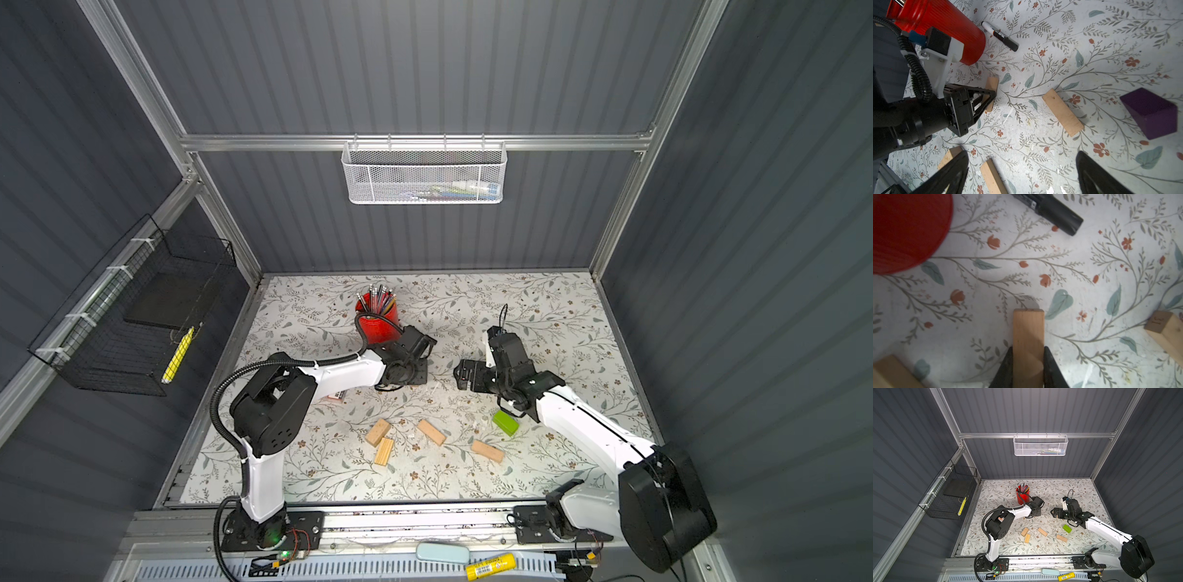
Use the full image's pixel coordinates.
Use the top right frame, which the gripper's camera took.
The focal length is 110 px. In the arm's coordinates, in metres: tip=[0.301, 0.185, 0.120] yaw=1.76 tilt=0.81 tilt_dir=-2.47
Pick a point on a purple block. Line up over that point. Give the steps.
Purple block: pixel (1149, 114)
Going straight down, the gripper lands at: (1049, 139)
Offset right in the image ≈ 0.121 m
Offset up in the image ≈ 0.034 m
Image right, in the arm's axes = (cos(yaw), sin(yaw)) = (cos(1.76), sin(1.76)) = (-0.188, 0.982)
Image up, in the arm's axes = (-sin(yaw), cos(yaw)) = (-0.982, -0.188)
Move = offset right × image right + offset up × image up = 0.121 × (-0.188, 0.982) + 0.034 × (-0.982, -0.188) = (-0.056, 0.112) m
New position = tip + move = (0.301, 0.185) + (-0.056, 0.112) = (0.245, 0.297) m
Distance to move = √((-0.056)² + 0.112²) = 0.125 m
Already lined up (within 0.02 m)? 0.125 ≥ 0.02, so no
